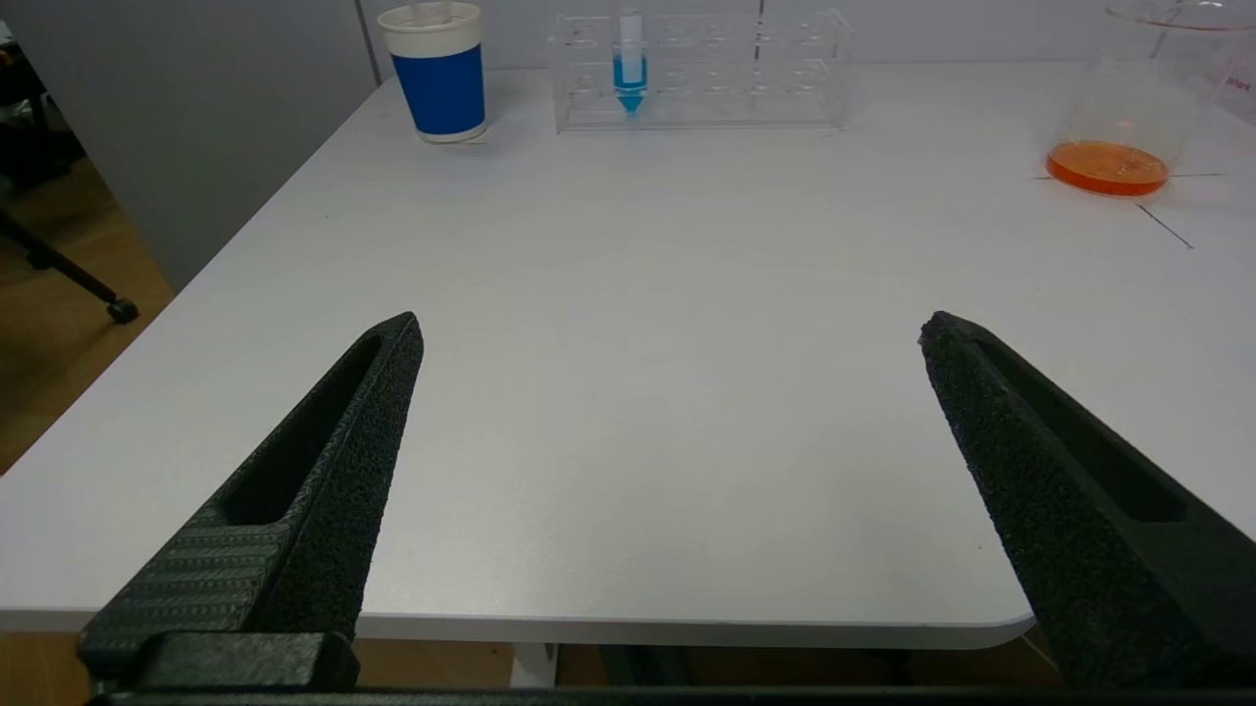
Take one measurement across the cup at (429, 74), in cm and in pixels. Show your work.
Real size ≈ 6.7 cm
Endpoints: (397, 77), (482, 70)
Size in pixels = sqrt((482 - 397)^2 + (77 - 70)^2) = 85 px
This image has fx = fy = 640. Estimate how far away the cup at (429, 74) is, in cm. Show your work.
Depth = focal length * real size / size in pixels = 640 * 6.7 / 85 = 50.4 cm
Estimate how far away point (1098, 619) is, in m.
0.073
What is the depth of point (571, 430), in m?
0.282
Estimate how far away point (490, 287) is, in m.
0.369
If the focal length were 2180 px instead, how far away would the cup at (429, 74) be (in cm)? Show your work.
Depth = focal length * real size / size in pixels = 2180 * 6.7 / 85 = 171.8 cm
